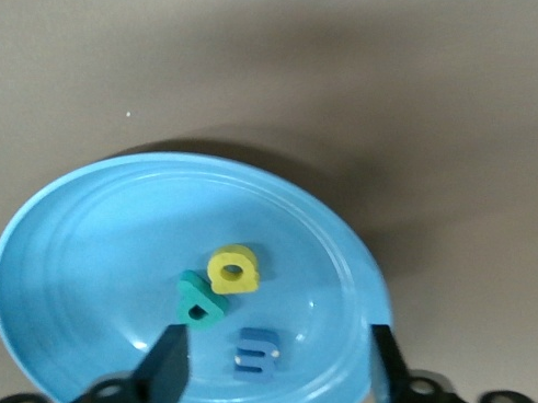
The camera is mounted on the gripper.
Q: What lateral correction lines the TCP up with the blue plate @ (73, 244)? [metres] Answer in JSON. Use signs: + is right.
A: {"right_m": -0.11}
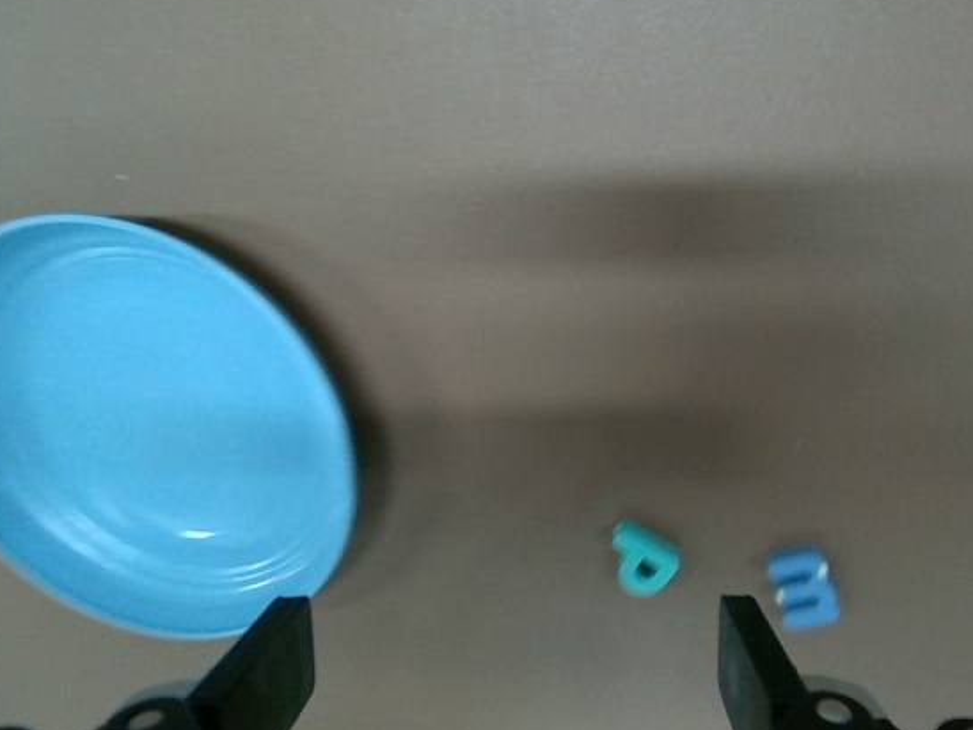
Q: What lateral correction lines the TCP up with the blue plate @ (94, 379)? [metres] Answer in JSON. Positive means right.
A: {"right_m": -0.20}
